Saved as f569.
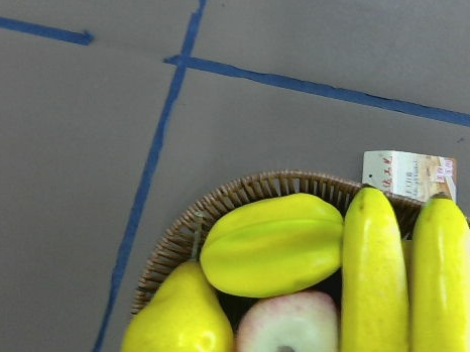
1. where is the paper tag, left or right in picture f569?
right
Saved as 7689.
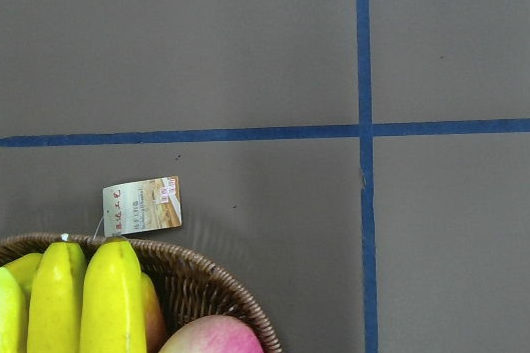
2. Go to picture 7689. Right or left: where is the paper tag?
left
